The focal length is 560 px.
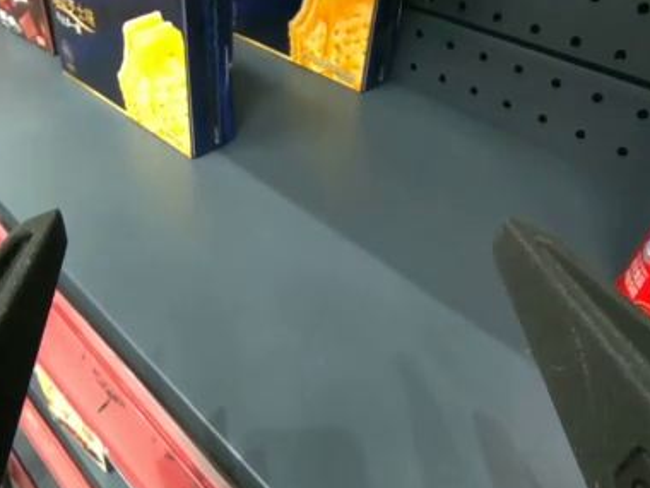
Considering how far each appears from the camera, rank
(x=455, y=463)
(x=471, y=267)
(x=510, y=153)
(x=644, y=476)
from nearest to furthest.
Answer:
(x=644, y=476) < (x=455, y=463) < (x=471, y=267) < (x=510, y=153)

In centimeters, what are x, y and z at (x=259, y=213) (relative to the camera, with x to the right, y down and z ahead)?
(-4.1, -1.8, 33.8)

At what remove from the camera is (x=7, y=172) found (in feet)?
1.134

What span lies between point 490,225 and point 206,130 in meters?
0.188

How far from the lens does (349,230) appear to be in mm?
333

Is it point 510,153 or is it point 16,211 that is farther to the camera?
point 510,153

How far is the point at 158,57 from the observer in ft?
1.136

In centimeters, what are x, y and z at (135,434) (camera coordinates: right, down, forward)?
(-8.4, 8.4, 23.7)

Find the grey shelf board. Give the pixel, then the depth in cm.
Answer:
[348,319], 28.4 cm

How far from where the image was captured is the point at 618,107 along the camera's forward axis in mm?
367

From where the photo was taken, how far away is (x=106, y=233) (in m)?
0.314

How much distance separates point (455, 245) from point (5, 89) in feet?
1.190

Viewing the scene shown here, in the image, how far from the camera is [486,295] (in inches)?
11.92

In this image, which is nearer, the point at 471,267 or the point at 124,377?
the point at 124,377

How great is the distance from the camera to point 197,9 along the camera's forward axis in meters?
0.315

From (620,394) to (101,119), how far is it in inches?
15.35

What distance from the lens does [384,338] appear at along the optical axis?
0.277 meters

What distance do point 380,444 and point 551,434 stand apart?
7.2cm
